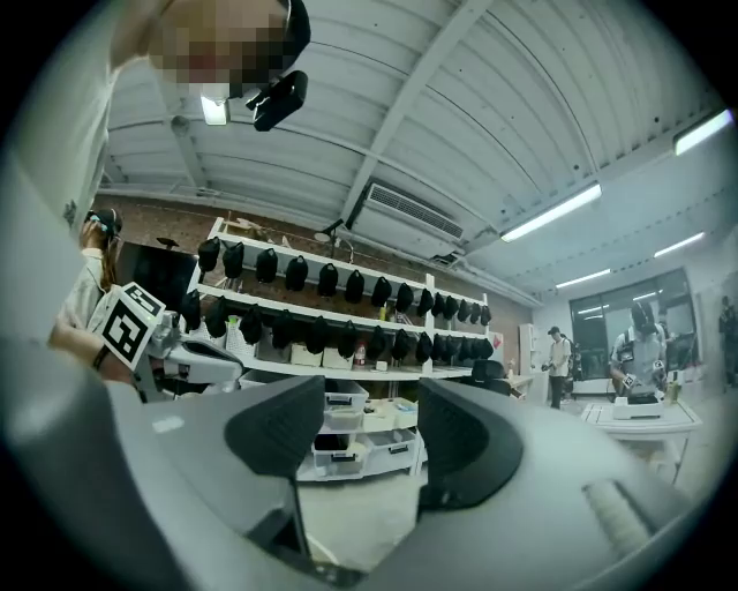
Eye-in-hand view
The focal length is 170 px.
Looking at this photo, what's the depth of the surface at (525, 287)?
11.1 feet.

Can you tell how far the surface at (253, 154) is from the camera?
4.4 feet.

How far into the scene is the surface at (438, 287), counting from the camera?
8.7 feet.

